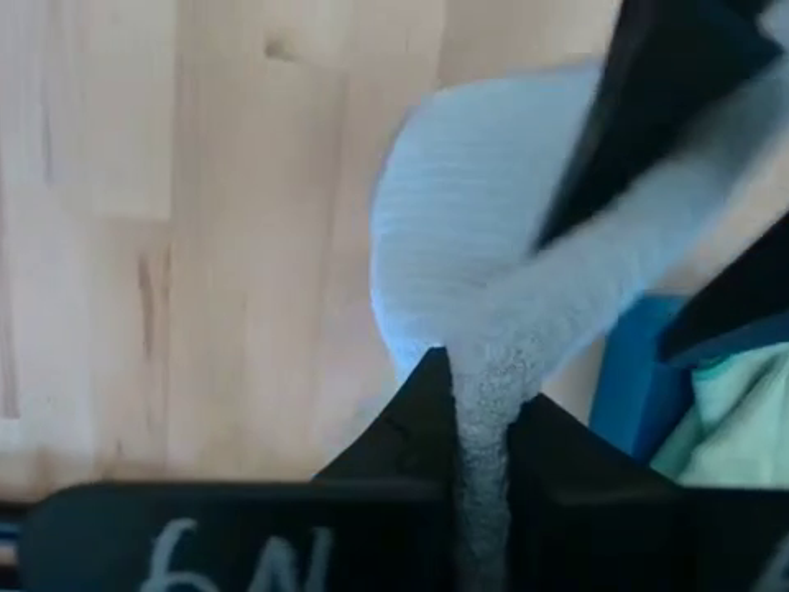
<question>you're the gripper. is the towel at <477, 443> less than 0.02 metres from your fingertips?</question>
<answer>no</answer>
